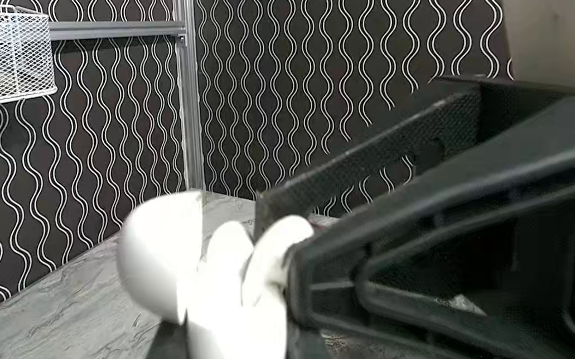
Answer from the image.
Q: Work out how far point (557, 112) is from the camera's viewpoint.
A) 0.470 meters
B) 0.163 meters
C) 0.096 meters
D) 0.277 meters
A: C) 0.096 meters
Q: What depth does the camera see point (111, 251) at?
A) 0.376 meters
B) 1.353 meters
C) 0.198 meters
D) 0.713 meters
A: D) 0.713 meters
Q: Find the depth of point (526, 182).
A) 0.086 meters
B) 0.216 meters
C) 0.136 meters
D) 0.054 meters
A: A) 0.086 meters
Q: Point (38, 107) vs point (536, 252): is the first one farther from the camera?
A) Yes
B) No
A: A) Yes
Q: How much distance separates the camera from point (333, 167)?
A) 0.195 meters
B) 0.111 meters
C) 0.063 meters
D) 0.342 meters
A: B) 0.111 meters
